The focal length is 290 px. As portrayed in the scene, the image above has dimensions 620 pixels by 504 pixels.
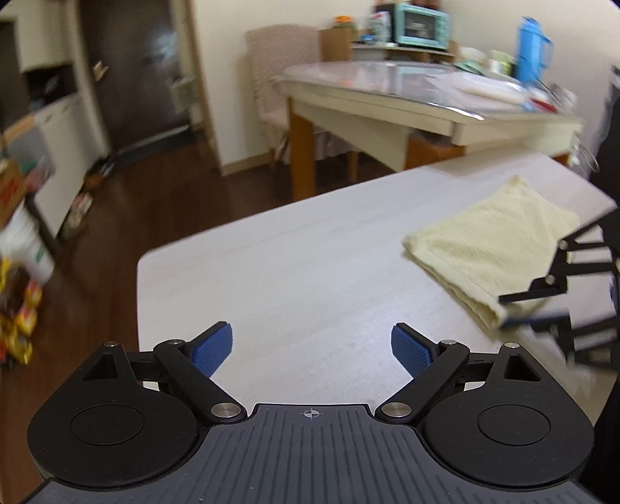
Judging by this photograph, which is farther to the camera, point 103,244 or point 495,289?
point 103,244

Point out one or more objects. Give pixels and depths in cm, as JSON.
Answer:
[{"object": "white table", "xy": [310, 279], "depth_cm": 25.6}, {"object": "pale yellow towel", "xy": [492, 248], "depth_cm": 26.9}]

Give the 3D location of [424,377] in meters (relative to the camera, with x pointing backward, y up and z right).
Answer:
(-0.076, -0.036, 0.034)

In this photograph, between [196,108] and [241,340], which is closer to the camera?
[241,340]

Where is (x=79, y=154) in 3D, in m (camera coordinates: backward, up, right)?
(-1.787, 0.876, -1.990)

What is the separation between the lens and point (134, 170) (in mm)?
2112

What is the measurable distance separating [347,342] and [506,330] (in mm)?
136

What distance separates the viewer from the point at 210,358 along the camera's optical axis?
10.6cm

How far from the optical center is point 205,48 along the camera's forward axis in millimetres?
1235

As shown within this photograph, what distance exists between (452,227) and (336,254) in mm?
139

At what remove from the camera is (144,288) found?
25.7cm

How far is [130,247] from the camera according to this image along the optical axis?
1.330 m

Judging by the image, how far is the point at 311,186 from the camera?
111.0cm

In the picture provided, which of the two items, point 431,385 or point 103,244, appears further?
point 103,244

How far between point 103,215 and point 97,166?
0.900m

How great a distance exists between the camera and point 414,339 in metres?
0.113

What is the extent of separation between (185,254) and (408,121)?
0.386 m

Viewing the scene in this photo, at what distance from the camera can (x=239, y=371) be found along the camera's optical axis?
0.632 feet
